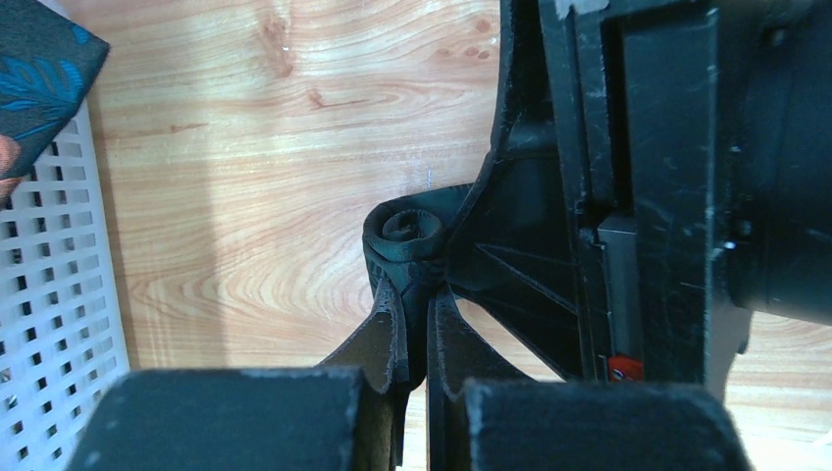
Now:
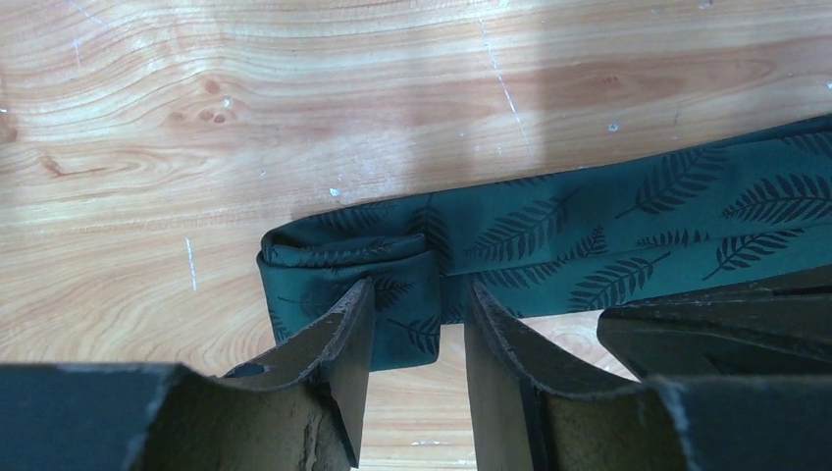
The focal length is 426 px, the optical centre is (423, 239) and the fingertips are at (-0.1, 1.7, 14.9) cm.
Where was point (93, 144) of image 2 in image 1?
[359, 78]
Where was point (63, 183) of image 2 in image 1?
[322, 114]
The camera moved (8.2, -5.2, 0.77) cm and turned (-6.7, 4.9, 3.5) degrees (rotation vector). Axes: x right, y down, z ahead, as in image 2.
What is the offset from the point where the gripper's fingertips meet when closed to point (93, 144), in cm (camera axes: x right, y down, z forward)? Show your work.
Match in image 1: (359, 78)
Lens distortion: small
Corrected for the turn = (359, 78) rotated by (6.7, -4.9, -3.5) degrees = (305, 20)
Shift in x = 305 - 93 = 212 px
Pixels from centre = 305 - 423 = -118 px
Depth = (focal length * move right - pixels from centre * move ahead) / shift = (426 * 8.2 - (-118) * 0.77) / 212 = (3493.2 - (-90.86)) / 212 = 3584.06 / 212 = 16.9 cm
Right of the camera ~ -13.3 cm
Down from the camera ~ -3.8 cm
Offset = (right, down, depth) - fingertips = (-13.3, -3.8, 16.9) - (-0.1, 1.7, 14.9) = (-13.2, -5.5, 2.0) cm
Would closing now pinch that exact spot? no
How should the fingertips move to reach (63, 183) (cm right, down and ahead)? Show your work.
Match in image 1: (322, 114)
Lens distortion: small
Corrected for the turn = (322, 114) rotated by (6.7, -4.9, -3.5) degrees = (268, 62)
Shift in x = 268 - 63 = 205 px
Pixels from centre = 268 - 423 = -155 px
Depth = (focal length * move right - pixels from centre * move ahead) / shift = (426 * 8.2 - (-155) * 0.77) / 205 = (3493.2 - (-119.35)) / 205 = 3612.55 / 205 = 17.6 cm
Right of the camera ~ -15.1 cm
Down from the camera ~ -2.3 cm
Offset = (right, down, depth) - fingertips = (-15.1, -2.3, 17.6) - (-0.1, 1.7, 14.9) = (-15.0, -4.0, 2.7) cm
Would closing now pinch that exact spot? no
